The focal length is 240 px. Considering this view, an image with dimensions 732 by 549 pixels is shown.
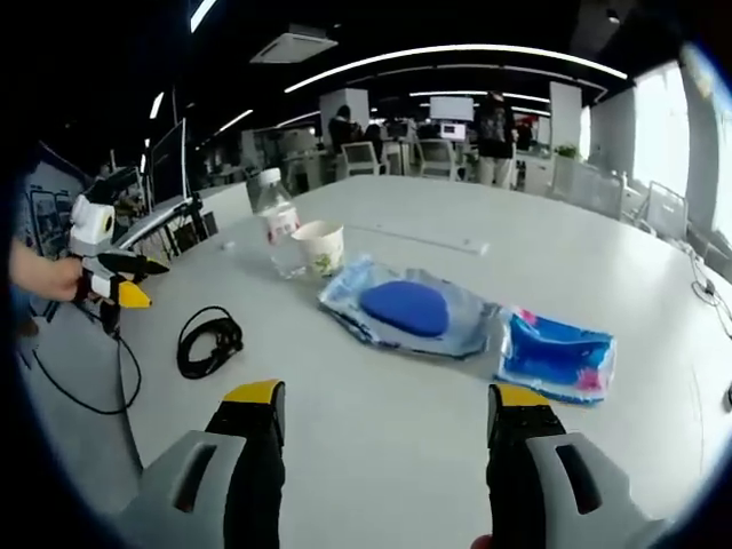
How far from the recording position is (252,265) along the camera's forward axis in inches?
16.90

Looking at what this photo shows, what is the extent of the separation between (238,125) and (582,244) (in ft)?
18.773

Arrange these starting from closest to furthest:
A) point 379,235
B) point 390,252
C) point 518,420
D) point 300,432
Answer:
point 518,420 < point 300,432 < point 390,252 < point 379,235

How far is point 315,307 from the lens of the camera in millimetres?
314

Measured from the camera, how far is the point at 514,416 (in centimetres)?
7.1

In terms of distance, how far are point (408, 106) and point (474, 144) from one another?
1.111m

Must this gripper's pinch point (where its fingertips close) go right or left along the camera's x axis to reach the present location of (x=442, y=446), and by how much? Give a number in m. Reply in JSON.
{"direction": "right", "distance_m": 0.037}

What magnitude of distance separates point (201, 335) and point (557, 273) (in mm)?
566

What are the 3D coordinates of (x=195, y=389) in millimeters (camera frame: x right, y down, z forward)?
(-215, 128, 196)

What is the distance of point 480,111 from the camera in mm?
1954

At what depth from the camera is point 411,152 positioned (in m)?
3.361

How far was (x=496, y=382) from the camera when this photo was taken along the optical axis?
7.75 inches

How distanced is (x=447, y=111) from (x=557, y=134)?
9.856 feet

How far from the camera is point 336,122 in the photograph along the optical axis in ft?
9.438

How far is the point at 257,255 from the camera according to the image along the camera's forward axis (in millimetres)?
466

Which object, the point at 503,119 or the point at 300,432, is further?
the point at 503,119

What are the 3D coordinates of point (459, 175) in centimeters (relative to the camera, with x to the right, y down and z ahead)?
(91.3, -121.4, 254.9)

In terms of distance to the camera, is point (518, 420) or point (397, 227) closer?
point (518, 420)

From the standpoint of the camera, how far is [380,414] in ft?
0.607

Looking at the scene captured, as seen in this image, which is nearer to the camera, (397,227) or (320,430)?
(320,430)

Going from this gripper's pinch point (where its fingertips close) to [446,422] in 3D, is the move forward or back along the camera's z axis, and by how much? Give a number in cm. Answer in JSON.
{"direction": "forward", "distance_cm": 4.4}

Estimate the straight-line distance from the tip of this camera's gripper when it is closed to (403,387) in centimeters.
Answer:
9.1

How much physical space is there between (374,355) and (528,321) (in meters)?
0.184

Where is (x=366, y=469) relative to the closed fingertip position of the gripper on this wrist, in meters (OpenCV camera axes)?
(-0.023, 0.090, 0.015)

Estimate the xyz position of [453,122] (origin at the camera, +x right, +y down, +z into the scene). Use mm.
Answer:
(992, -2147, 2715)

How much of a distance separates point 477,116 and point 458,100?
0.764 meters

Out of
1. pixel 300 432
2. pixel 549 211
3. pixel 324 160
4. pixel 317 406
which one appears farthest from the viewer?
pixel 324 160
